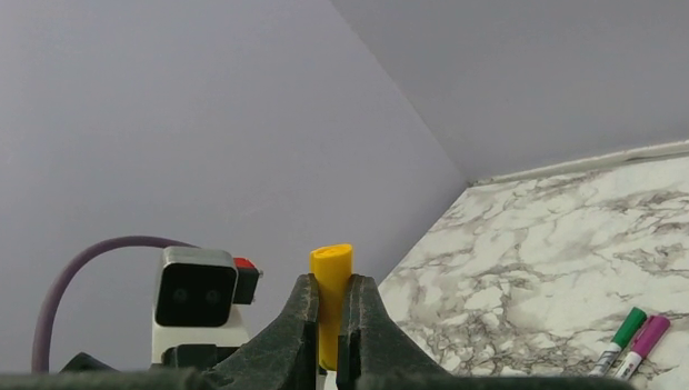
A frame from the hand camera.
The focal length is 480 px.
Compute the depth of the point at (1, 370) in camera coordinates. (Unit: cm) 63.1
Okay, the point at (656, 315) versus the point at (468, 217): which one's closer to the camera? point at (656, 315)
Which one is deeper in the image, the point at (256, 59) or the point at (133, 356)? point at (256, 59)
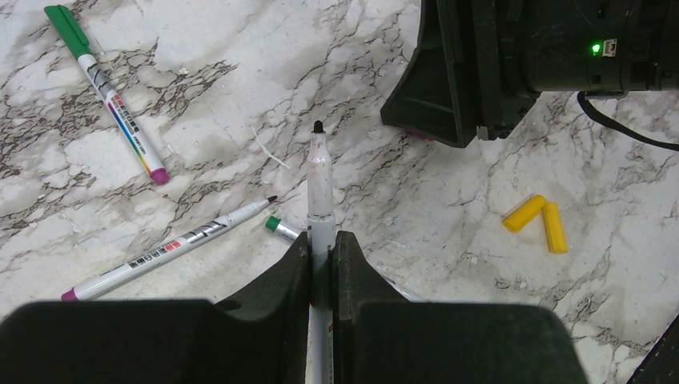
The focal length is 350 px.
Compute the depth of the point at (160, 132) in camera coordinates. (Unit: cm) 23.5
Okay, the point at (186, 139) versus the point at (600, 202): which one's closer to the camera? point at (186, 139)
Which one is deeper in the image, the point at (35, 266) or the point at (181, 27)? point at (181, 27)
